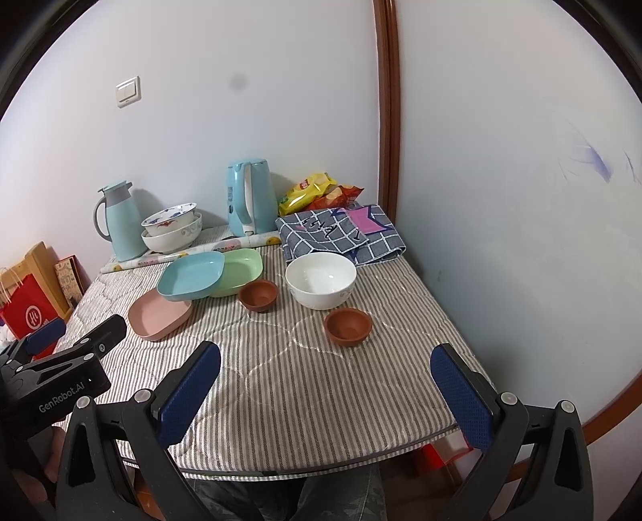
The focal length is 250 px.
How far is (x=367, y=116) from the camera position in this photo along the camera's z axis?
65.9 centimetres

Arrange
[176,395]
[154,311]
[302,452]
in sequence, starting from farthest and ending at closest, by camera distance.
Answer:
[154,311]
[302,452]
[176,395]

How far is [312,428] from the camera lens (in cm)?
26.3

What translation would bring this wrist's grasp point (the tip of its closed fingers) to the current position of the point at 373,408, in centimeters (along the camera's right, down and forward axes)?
(6.0, 13.9, 15.3)

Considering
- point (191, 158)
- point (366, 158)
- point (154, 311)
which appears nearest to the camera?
point (154, 311)

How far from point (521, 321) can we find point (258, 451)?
1.548ft

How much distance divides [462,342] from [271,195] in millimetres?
565

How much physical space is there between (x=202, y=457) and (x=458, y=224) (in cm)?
64.4

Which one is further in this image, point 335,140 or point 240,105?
point 335,140

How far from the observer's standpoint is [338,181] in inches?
30.14

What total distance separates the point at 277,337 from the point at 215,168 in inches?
22.14

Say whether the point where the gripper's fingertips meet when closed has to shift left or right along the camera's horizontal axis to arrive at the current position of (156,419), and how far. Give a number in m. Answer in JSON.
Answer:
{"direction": "left", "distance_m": 0.056}

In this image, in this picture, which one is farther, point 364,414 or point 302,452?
point 364,414

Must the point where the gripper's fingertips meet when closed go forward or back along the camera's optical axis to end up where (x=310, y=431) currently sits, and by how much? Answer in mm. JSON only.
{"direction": "forward", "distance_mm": 131}

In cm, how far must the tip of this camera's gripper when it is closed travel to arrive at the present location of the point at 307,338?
26.2

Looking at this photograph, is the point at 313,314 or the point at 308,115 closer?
the point at 313,314

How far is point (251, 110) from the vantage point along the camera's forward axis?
57.8 centimetres

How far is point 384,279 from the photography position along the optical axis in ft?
1.647

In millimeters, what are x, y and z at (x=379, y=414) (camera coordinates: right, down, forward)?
(68, 181, 276)

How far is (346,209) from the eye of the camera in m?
0.605

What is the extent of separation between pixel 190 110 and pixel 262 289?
1.923 feet

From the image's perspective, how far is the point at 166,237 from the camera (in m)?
0.533

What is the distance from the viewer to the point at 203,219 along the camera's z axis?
2.376ft

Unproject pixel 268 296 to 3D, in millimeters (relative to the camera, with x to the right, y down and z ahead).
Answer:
(-108, 42, 447)

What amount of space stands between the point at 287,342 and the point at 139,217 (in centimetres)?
63.0

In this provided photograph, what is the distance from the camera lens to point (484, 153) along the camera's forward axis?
36.3 cm

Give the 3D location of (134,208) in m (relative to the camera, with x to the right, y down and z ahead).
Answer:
(-0.586, -0.198, 0.562)
